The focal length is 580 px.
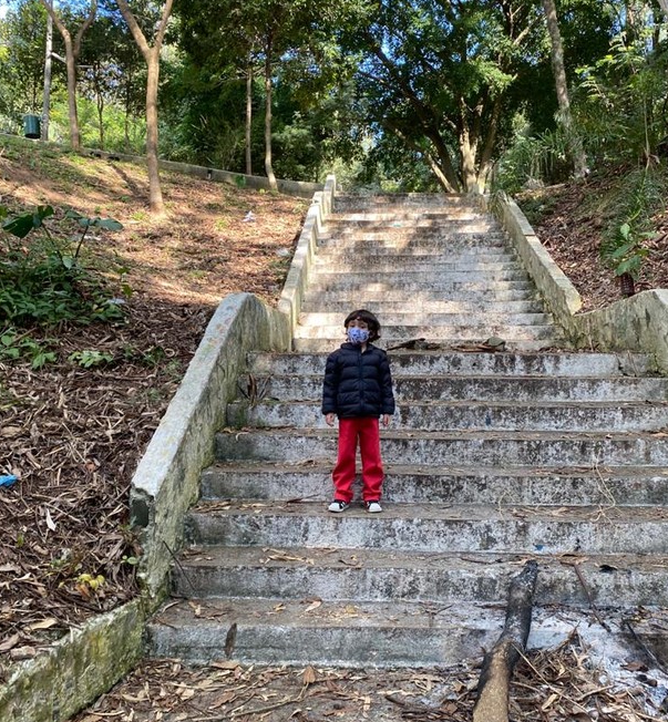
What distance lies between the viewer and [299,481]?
3.61 metres

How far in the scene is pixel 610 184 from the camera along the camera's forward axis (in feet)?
29.1

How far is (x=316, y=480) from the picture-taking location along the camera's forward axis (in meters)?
3.61

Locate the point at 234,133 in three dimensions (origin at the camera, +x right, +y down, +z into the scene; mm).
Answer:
(-2943, -6717, 17172)

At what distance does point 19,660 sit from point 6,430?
5.27 feet

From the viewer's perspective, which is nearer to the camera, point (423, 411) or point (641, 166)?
point (423, 411)

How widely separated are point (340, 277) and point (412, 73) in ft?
38.7

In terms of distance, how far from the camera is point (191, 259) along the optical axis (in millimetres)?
8268

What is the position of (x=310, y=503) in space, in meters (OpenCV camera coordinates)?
(-0.14, 0.87, 3.55)

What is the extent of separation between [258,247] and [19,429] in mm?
6551

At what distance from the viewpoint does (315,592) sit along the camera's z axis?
9.76 ft

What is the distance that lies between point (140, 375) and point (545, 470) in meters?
2.87

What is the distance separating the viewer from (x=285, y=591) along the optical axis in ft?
9.80

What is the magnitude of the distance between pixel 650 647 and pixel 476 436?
162cm

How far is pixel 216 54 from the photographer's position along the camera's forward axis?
1370 centimetres

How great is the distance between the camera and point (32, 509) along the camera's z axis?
2888 mm

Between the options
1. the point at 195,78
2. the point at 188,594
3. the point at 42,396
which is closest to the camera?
the point at 188,594

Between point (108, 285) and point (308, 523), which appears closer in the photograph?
point (308, 523)

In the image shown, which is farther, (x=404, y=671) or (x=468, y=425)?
(x=468, y=425)

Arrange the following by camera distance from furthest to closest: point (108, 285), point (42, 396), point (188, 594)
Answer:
point (108, 285)
point (42, 396)
point (188, 594)

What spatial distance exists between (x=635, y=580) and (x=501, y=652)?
91 cm

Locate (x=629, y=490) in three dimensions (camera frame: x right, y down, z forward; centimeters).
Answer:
(175, 77, 345)

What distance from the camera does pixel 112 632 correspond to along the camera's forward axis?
2506 millimetres
